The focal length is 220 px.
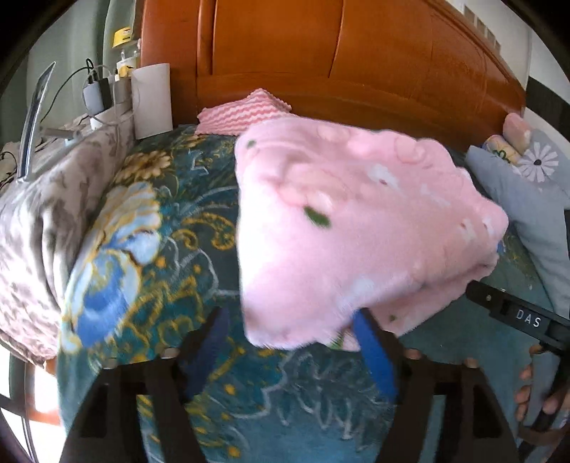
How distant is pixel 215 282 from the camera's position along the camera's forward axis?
0.547 feet

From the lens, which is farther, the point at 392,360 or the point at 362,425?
the point at 362,425

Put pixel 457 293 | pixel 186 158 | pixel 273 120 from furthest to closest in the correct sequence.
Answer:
pixel 186 158, pixel 273 120, pixel 457 293

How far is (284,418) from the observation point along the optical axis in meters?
0.106

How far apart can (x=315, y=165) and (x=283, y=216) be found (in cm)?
5.1

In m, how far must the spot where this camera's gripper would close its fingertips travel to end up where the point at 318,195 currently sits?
0.071

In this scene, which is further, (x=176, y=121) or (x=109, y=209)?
(x=176, y=121)

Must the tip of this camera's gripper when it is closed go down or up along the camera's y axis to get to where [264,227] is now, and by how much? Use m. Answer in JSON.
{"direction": "up", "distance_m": 0.048}

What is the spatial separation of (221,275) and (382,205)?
0.133m

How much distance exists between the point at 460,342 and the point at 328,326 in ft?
0.506

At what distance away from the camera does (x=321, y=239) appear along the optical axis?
0.120 m

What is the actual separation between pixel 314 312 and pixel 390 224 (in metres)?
0.072

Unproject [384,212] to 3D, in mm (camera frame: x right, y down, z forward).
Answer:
(63, -23, 131)

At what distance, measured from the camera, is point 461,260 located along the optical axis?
13.0cm

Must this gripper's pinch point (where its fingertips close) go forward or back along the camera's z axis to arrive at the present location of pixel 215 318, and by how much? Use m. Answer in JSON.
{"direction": "back", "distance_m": 0.038}

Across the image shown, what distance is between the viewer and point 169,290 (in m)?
0.154

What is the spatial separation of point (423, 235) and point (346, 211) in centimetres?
5.7

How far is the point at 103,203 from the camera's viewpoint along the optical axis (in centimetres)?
20.6

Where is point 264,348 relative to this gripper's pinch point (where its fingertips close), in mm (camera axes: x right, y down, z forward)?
(-15, 33, 7)

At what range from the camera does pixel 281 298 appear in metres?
0.116

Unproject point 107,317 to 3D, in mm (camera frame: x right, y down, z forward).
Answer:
(-145, 55, 125)

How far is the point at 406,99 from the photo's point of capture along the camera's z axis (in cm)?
44.0

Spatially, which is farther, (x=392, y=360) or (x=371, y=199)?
(x=371, y=199)

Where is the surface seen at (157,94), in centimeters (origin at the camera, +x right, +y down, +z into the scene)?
(-24.2, -28.6, 27.8)

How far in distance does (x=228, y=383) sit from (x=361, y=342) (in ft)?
0.283

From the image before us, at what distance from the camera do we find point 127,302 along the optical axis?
13.8cm

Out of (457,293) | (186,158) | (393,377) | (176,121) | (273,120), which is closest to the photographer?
(393,377)
